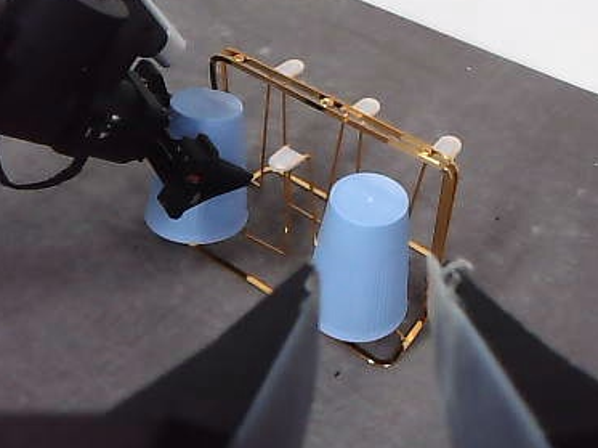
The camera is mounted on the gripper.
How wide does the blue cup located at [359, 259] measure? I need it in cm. About 6.7 cm.
